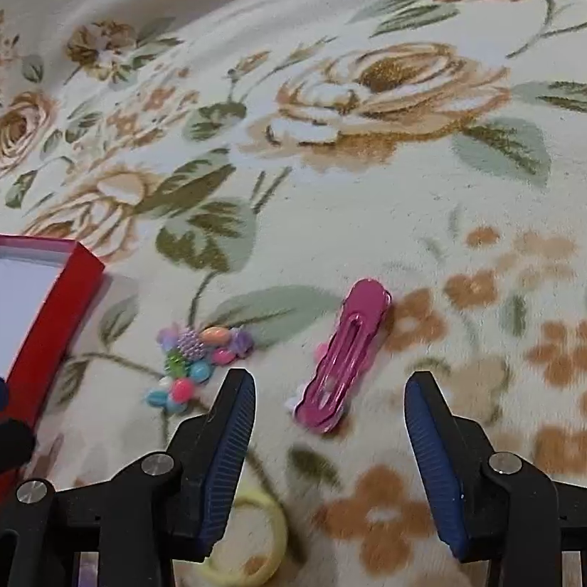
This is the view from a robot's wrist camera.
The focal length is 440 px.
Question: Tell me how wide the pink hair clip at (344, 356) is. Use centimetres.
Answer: 1.9 centimetres

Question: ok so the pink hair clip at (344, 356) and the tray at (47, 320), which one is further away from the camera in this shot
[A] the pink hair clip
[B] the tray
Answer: [B]

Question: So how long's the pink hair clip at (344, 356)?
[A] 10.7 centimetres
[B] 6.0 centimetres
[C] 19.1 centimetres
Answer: [B]

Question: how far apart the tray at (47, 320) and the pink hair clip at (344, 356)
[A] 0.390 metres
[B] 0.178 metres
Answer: [B]

